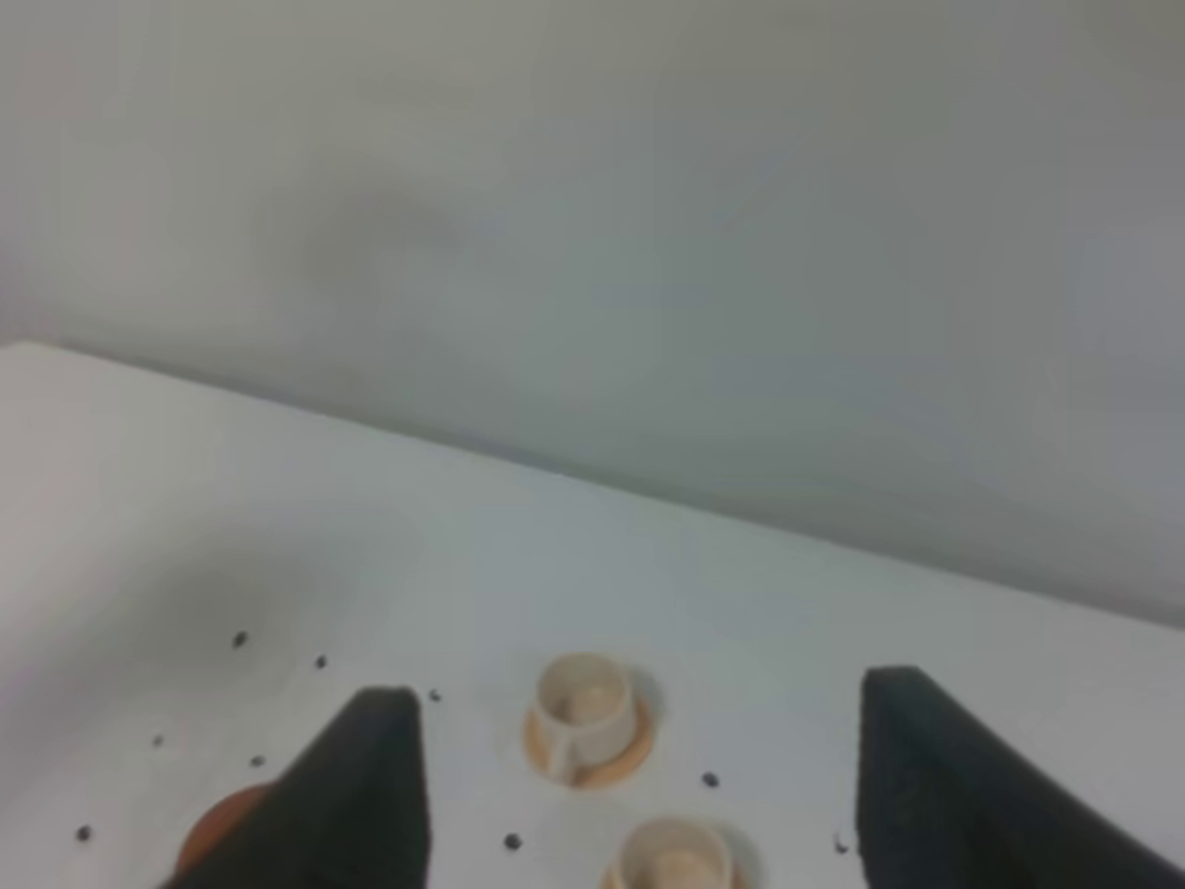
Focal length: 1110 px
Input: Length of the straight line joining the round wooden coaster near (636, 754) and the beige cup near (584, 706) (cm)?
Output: 4.2cm
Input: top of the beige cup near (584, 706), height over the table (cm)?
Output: 5.6cm
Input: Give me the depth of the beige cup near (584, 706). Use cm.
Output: 63.1cm
